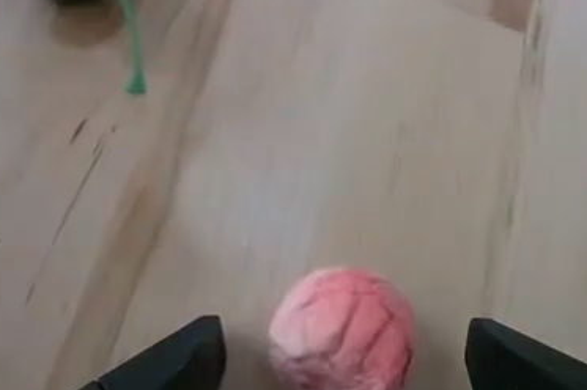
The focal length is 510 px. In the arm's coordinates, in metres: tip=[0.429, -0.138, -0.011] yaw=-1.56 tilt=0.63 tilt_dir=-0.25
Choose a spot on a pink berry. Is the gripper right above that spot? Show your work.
Pink berry: pixel (343, 343)
Going straight down, the gripper lands at: (354, 344)
Error right in the picture ≈ -0.008 m
Error up in the picture ≈ -0.001 m
Picture right, in the arm's axes = (cos(yaw), sin(yaw)) = (cos(-1.56), sin(-1.56)) = (0.011, -1.000)
Picture up, in the arm's axes = (-sin(yaw), cos(yaw)) = (1.000, 0.011)
Move = error right · picture right + error up · picture up = -0.008 · (0.011, -1.000) + (-0.001) · (1.000, 0.011) = (-0.001, 0.008) m
Target = tip + move = (0.429, -0.138) + (-0.001, 0.008) = (0.428, -0.130) m
Length of the move = √((-0.001)² + 0.008²) = 0.008 m
Lined up (within 0.02 m)? 0.008 < 0.02, so yes
